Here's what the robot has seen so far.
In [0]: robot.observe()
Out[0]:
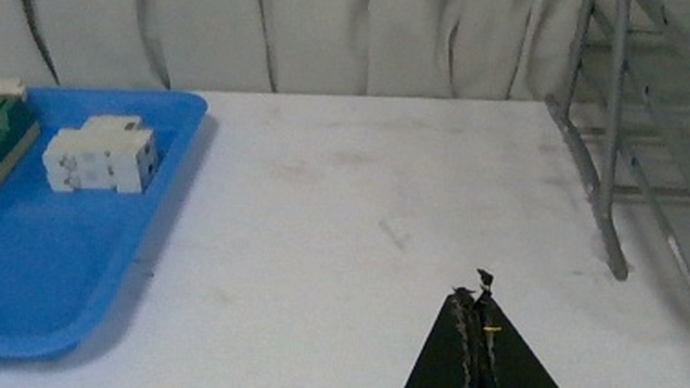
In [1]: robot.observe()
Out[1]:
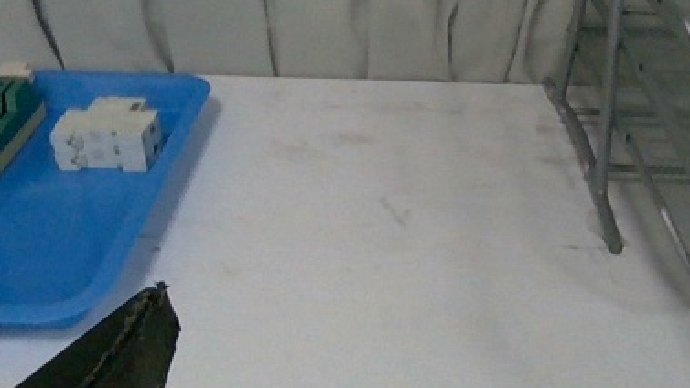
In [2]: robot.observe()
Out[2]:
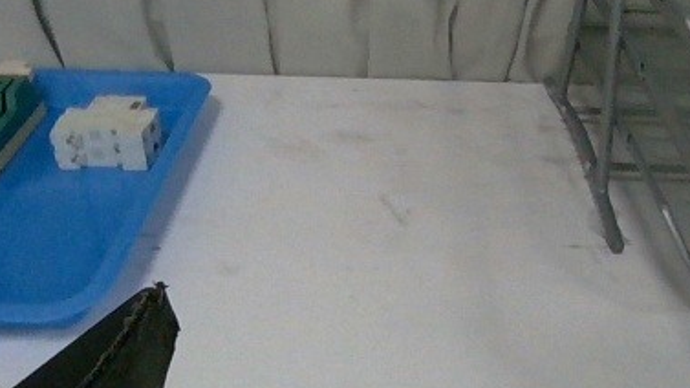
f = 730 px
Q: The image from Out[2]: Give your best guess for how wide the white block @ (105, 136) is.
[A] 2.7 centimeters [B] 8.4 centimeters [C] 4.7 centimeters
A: B
